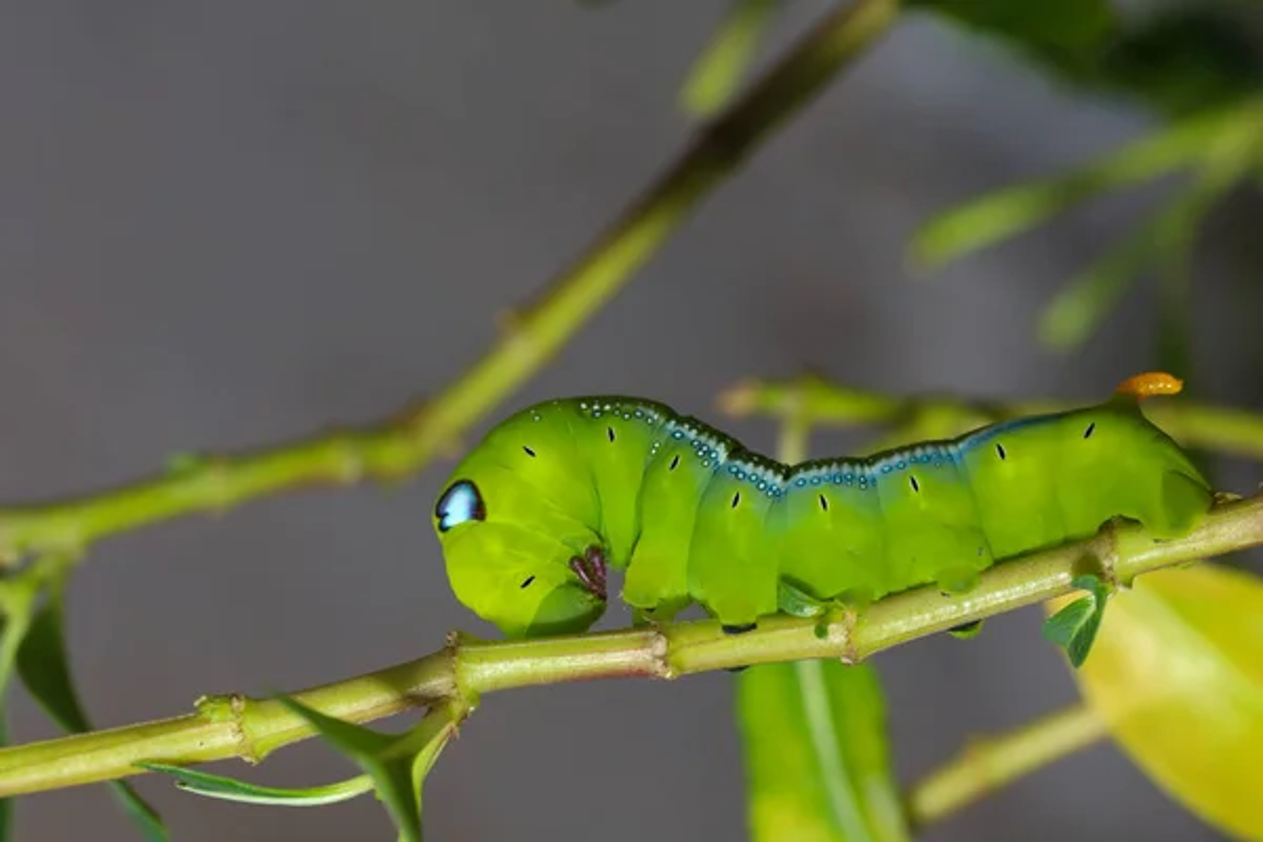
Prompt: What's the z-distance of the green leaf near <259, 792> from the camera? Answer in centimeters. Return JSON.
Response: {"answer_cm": 17.8}

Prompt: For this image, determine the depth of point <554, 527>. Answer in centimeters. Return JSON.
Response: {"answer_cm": 21.6}

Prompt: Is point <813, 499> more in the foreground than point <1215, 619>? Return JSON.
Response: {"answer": true}

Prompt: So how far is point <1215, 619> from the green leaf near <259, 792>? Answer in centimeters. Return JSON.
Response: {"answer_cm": 12.4}

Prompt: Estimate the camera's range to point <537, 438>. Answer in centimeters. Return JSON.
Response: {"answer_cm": 21.6}

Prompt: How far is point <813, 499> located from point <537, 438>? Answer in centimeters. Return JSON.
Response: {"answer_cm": 3.0}

